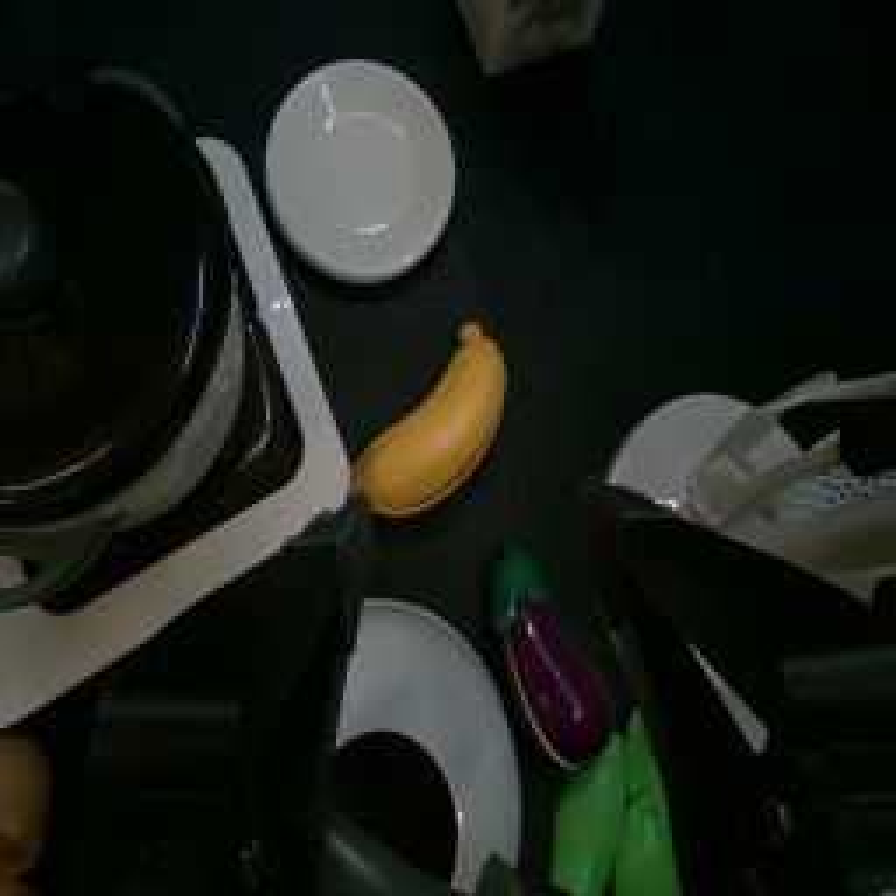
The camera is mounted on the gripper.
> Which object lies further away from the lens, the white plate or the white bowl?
Probably the white bowl.
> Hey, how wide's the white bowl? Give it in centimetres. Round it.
roughly 10cm
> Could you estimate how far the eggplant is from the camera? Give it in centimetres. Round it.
The camera is 23cm from the eggplant.
